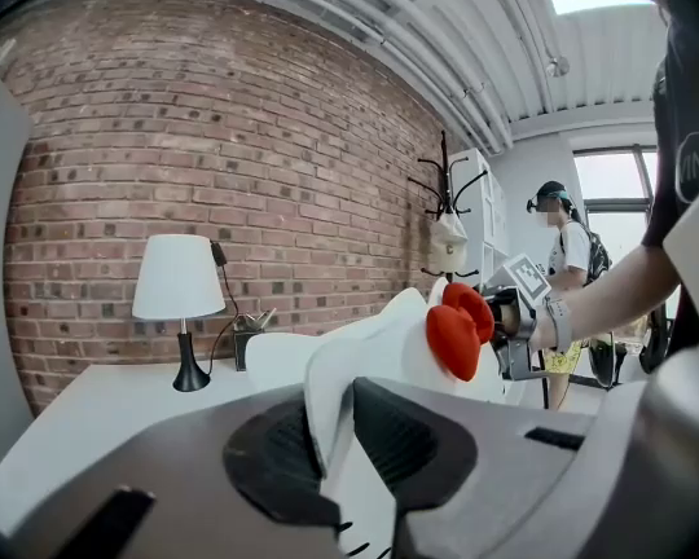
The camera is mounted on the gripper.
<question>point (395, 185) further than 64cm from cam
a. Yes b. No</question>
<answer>a</answer>
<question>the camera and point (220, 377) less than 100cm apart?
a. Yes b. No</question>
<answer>a</answer>
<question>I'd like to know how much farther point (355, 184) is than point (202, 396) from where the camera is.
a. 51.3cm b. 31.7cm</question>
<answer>a</answer>
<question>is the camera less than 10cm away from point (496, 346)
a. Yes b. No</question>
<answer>b</answer>
